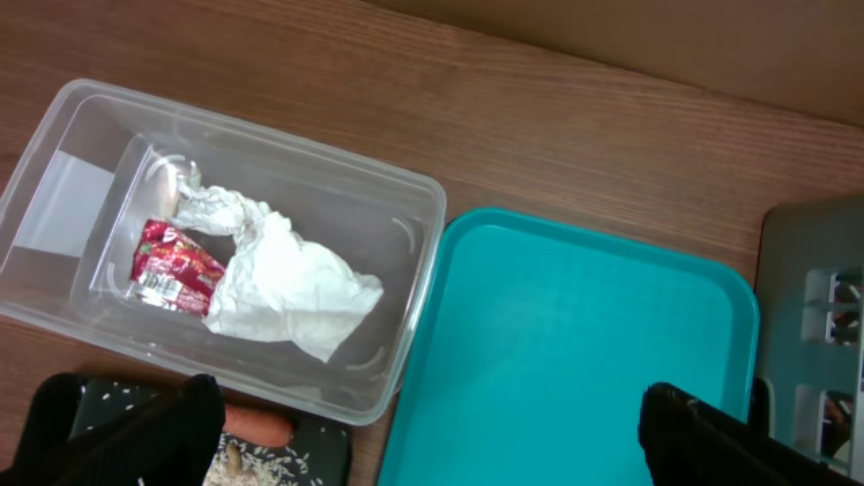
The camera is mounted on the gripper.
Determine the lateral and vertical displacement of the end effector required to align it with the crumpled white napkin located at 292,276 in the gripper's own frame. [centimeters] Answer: 12.0 centimeters left and 11.7 centimeters down.
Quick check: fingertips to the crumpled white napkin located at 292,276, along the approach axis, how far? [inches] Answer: 10.0 inches.
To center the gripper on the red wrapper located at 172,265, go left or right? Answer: Left.
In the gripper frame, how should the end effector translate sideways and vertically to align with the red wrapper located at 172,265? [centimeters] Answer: 22.7 centimeters left and 11.1 centimeters down.
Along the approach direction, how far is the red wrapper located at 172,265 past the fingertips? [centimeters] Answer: 26.0 centimeters.
